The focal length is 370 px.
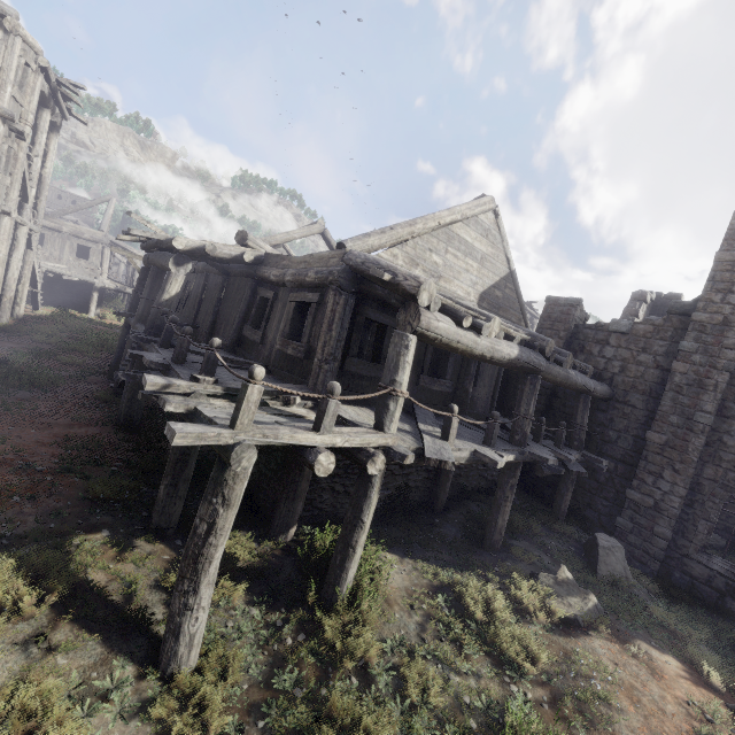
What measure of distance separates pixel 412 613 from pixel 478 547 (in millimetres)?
3258

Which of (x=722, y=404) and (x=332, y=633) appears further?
(x=722, y=404)

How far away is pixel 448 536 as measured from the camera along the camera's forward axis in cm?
909

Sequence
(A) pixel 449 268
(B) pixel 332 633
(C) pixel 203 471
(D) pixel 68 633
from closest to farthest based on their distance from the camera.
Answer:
(D) pixel 68 633
(B) pixel 332 633
(C) pixel 203 471
(A) pixel 449 268

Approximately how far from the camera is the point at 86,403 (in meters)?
10.6

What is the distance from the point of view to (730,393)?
10859 millimetres

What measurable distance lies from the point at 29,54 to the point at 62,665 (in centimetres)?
1836

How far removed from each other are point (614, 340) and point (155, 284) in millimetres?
15745

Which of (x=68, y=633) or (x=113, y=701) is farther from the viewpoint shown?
(x=68, y=633)

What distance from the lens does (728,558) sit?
607 inches

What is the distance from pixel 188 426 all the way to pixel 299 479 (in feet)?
12.0

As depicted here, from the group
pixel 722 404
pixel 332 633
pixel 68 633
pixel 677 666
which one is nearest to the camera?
pixel 68 633

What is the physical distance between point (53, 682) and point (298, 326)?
6737 mm

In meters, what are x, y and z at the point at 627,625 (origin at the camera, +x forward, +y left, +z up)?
(6.98, -4.94, -4.90)

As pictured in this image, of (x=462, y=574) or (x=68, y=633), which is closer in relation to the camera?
(x=68, y=633)

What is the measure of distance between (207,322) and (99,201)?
2313 cm

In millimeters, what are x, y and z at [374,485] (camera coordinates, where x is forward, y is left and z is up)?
(5777, -117, -1851)

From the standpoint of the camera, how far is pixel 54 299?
24562mm

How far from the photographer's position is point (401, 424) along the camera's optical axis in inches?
297

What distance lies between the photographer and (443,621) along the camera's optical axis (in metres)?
6.26

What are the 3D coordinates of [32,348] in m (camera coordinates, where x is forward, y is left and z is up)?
(14.21, 12.95, 0.73)

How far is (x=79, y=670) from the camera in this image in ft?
13.1

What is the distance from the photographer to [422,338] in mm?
6270
